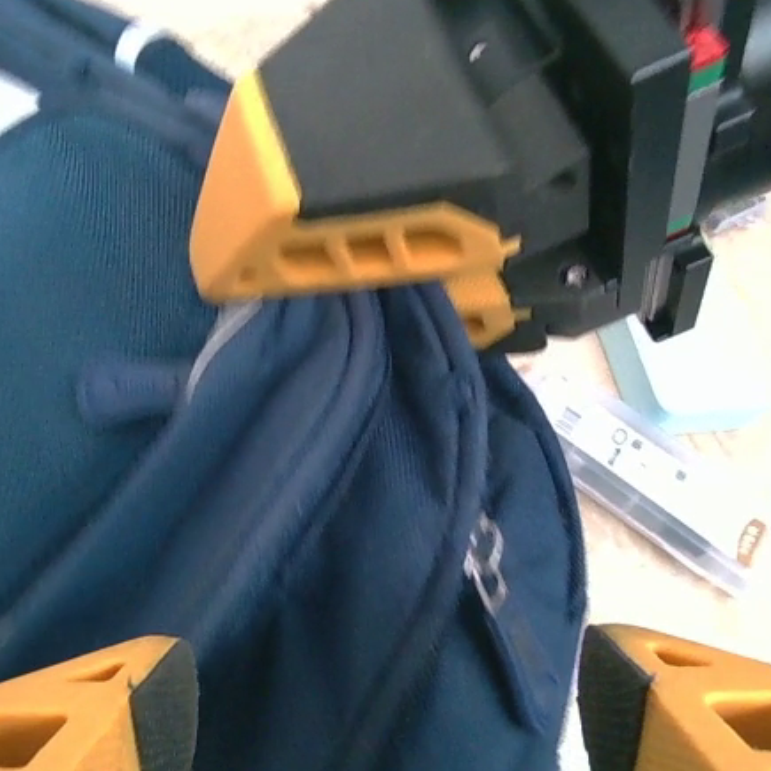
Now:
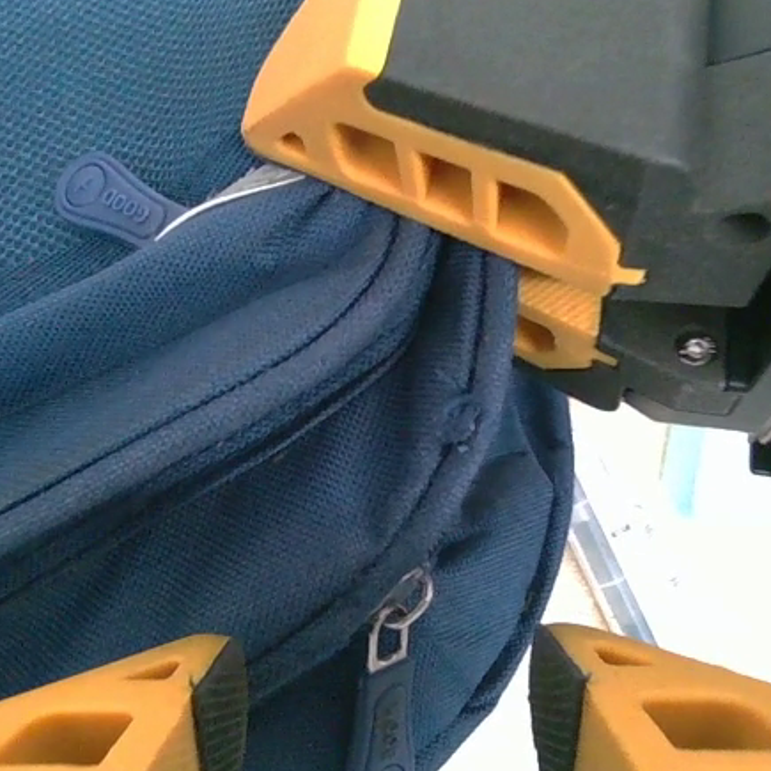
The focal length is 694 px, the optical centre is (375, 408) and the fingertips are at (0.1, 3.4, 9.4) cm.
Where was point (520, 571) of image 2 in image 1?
[546, 497]
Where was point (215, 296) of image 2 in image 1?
[242, 417]
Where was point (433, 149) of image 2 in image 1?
[353, 235]
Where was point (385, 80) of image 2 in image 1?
[305, 207]
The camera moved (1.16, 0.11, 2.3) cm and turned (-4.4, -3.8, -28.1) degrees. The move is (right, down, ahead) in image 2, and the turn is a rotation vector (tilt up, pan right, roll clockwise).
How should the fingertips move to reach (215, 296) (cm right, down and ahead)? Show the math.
Same point in image 1: (242, 417)
Lens distortion: small
With the camera's turn undone = (242, 417) rotated by (4.4, 3.8, 28.1) degrees = (311, 313)
Disparity in x = 311 − 215 = 96 px
Pixels from centre = 311 − 375 = -64 px
Depth = (focal length × move right − pixels from centre × move ahead) / disparity = (694 × 1.16 − (-64) × 2.3) / 96 = (805.04 − (-147.2)) / 96 = 952.24 / 96 = 9.9 cm
Right of the camera = (x − centre x) × depth / focal length = (215 − 375) × 9.9 / 694 = -2.3 cm
Down from the camera = (y − centre y) × depth / focal length = (296 − 408) × 9.9 / 694 = -1.6 cm
From the fingertips = (right, down, depth) − fingertips = (-2.3, -1.6, 9.9) − (0.1, 3.4, 9.4) = (-2.4, -5.0, 0.5) cm
Between the fingers? no
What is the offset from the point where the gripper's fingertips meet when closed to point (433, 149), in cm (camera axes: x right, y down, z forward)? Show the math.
Same point in image 1: (353, 235)
Lens distortion: small
With the camera's turn undone = (353, 235) rotated by (4.4, 3.8, 28.1) degrees = (497, 200)
Disparity in x = 497 − 433 = 64 px
Pixels from centre = 497 − 375 = 122 px
Depth = (focal length × move right − pixels from centre × move ahead) / disparity = (694 × 1.16 − 122 × 2.3) / 64 = (805.04 − 280.6) / 64 = 524.44 / 64 = 8.2 cm
Right of the camera = (x − centre x) × depth / focal length = (433 − 375) × 8.2 / 694 = 0.7 cm
Down from the camera = (y − centre y) × depth / focal length = (149 − 408) × 8.2 / 694 = -3.1 cm
From the fingertips = (right, down, depth) − fingertips = (0.7, -3.1, 8.2) − (0.1, 3.4, 9.4) = (0.6, -6.5, -1.2) cm
Between the fingers? no
